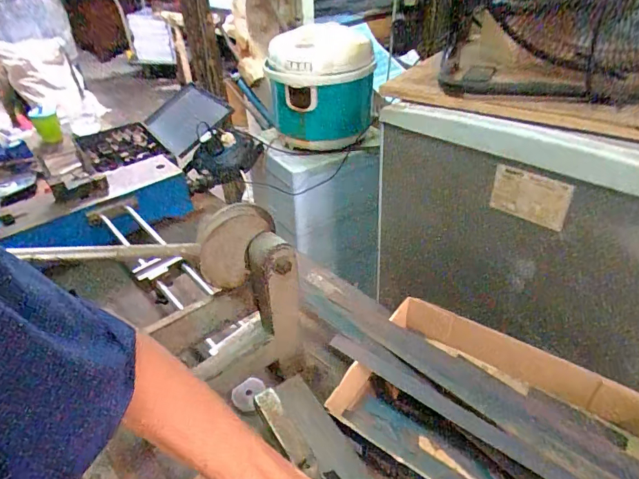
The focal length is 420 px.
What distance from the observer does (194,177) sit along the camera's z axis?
1107 millimetres

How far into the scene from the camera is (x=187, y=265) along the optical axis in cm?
70.5

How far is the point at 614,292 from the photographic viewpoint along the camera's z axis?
0.579 meters

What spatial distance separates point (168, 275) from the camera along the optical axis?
2.309 feet

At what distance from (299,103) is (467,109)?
1.759ft

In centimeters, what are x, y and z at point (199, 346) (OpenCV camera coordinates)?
(-16.2, 14.6, 57.3)

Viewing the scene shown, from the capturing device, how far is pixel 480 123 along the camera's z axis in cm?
61.3

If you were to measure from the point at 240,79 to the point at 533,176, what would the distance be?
7.593ft

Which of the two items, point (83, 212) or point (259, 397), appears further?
point (83, 212)

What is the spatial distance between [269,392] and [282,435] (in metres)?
0.053

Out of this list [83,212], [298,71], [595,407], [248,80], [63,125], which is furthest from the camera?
[248,80]

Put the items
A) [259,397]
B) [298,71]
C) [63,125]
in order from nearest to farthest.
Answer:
[259,397] < [298,71] < [63,125]

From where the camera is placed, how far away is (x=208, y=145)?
108.5 centimetres

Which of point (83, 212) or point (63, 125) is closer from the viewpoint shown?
point (83, 212)

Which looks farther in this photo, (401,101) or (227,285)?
(401,101)

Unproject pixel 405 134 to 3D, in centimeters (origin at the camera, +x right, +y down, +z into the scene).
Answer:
(15.1, -18.5, 74.1)

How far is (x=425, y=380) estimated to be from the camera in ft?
1.844

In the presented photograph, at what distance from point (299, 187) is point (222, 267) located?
0.566 m

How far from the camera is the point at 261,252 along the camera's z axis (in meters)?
0.526

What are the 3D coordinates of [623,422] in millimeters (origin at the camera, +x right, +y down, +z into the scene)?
(392, 235, 545)

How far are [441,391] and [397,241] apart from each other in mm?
513

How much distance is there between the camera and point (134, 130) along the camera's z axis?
46.96 inches

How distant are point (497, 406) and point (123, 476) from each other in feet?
1.393
